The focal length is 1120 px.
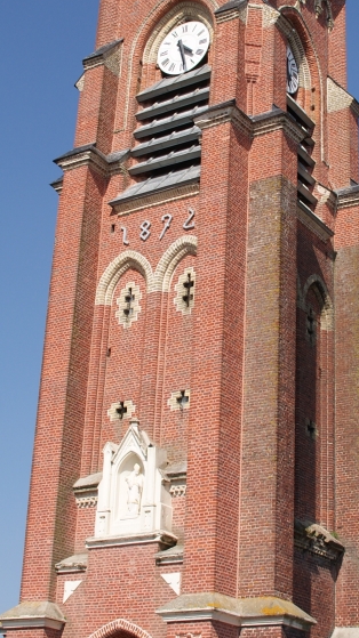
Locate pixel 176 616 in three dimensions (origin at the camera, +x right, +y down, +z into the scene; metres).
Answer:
(-0.04, 5.10, 19.45)

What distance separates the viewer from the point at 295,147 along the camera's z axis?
23.8 m

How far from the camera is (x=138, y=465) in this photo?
22.2 metres

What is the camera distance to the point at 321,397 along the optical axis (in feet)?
82.1

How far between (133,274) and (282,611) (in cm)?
875

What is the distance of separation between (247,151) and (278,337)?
4.42 meters

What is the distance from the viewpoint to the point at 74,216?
25.6 meters

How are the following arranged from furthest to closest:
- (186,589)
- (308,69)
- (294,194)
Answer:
(308,69), (294,194), (186,589)

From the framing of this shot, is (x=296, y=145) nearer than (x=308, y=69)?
Yes

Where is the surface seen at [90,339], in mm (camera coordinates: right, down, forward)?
(-1947, 442, 24890)

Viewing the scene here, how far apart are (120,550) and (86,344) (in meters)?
5.13

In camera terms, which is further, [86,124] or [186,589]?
[86,124]

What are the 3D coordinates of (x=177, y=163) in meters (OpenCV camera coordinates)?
(-0.04, -3.52, 25.17)

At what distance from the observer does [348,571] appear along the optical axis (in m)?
23.7

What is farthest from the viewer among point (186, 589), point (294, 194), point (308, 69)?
point (308, 69)

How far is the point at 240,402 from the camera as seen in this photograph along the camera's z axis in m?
21.6

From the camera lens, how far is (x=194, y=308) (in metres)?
22.5

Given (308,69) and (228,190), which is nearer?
(228,190)

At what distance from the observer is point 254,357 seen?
21778mm

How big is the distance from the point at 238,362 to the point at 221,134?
4.95m

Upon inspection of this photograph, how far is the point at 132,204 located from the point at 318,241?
14.6 feet

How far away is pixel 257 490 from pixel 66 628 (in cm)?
468

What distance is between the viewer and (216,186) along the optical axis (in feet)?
75.3
